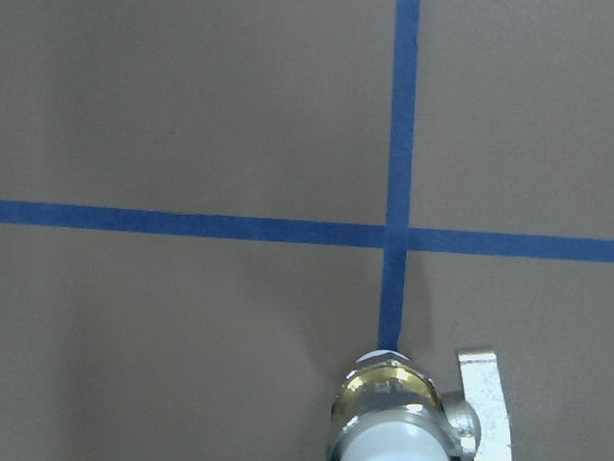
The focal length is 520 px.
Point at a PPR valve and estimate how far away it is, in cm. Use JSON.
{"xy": [397, 429], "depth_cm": 16.0}
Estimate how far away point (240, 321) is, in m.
0.234
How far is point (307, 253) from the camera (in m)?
0.231
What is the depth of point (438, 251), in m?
0.230
